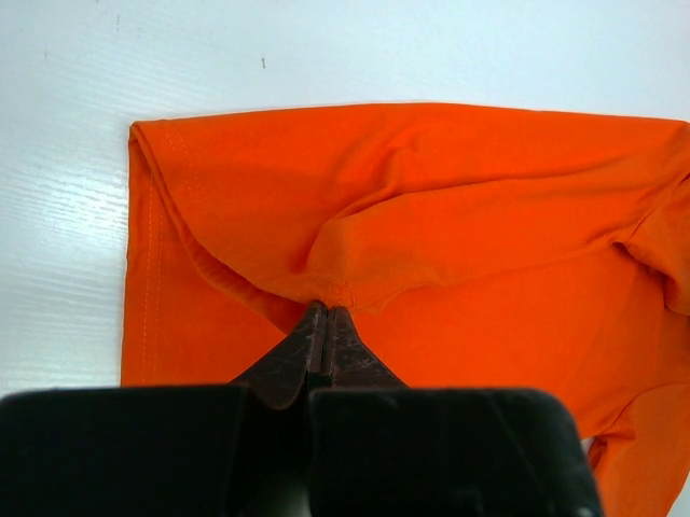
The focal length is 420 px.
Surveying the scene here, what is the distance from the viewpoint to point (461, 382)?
1.068ft

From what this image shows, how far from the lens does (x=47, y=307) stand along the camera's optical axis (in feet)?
0.746

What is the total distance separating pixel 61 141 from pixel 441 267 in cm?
24.8

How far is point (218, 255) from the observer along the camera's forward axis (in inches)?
9.78

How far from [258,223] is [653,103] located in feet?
1.292

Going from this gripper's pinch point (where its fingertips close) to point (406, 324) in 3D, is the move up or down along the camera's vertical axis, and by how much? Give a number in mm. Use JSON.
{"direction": "down", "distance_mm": 27}

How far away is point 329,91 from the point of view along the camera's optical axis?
281 millimetres

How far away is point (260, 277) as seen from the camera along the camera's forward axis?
0.826 feet

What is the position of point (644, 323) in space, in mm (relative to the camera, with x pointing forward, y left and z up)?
(400, -284, -57)

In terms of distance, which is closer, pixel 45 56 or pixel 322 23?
pixel 45 56

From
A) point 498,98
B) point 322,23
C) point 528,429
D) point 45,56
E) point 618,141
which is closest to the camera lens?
point 528,429

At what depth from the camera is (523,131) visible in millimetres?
336

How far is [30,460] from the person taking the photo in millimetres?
31

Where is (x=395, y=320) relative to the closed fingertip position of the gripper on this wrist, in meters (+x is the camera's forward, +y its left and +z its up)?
(0.152, -0.039, -0.024)

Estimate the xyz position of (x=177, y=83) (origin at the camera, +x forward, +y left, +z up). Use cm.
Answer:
(24.7, 10.1, 10.7)

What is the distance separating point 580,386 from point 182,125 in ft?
1.239

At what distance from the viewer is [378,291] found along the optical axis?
0.924 feet

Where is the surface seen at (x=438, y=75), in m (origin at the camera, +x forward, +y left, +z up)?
(0.311, -0.067, 0.140)

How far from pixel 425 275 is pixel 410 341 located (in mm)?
50

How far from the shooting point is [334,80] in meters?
0.282

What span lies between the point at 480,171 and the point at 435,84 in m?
0.073

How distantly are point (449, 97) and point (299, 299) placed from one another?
0.190 m

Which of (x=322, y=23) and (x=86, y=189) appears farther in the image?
(x=322, y=23)

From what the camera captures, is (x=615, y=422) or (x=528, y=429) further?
(x=615, y=422)

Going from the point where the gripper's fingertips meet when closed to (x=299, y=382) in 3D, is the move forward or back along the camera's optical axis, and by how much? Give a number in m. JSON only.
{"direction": "back", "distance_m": 0.070}

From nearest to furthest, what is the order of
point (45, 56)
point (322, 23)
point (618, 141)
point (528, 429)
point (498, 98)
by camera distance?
point (528, 429) → point (45, 56) → point (322, 23) → point (498, 98) → point (618, 141)

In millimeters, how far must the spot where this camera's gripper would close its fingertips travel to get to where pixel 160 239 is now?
143
